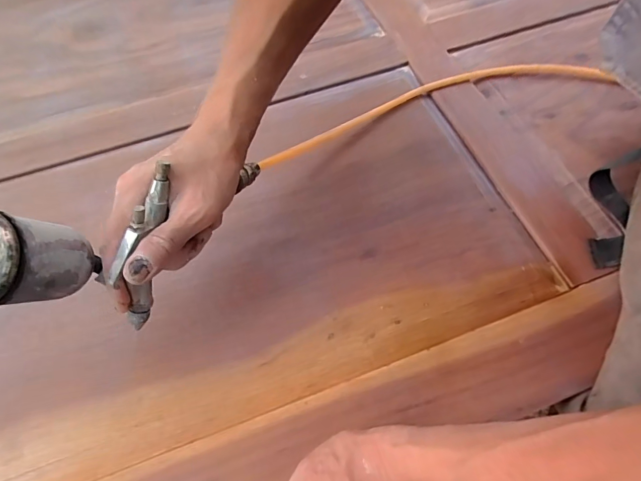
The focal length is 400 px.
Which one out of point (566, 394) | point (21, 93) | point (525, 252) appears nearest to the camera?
point (566, 394)

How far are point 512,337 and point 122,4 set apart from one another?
71.8 cm

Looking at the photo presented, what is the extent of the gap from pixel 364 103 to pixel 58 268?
15.64 inches

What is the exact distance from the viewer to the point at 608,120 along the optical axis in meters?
0.522

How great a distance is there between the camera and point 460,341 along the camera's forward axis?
395mm

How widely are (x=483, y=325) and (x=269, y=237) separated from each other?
0.749 ft

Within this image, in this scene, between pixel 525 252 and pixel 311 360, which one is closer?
pixel 311 360

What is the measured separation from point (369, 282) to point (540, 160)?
263mm

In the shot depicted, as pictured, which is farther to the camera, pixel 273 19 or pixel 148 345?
pixel 148 345

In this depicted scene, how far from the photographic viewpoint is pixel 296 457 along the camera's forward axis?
34.1 cm

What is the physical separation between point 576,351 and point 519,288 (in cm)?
7.0

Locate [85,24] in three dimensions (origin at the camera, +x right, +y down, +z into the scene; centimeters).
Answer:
(-37.6, -34.7, 58.7)

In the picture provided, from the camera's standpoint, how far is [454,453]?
0.866 feet

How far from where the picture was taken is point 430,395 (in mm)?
372

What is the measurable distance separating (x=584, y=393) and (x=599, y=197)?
0.199m

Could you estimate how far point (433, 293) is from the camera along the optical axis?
0.411 metres

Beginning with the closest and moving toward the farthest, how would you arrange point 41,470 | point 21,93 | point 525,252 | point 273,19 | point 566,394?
point 273,19 → point 41,470 → point 566,394 → point 525,252 → point 21,93

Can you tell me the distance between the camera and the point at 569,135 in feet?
1.676

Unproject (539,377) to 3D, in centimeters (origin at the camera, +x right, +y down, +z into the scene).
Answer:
(19.4, 12.2, 38.9)

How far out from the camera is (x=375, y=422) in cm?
36.0

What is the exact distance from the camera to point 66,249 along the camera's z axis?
0.806ft

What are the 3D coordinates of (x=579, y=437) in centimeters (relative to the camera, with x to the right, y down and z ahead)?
(12.5, 9.6, 21.6)

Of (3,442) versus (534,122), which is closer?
(3,442)
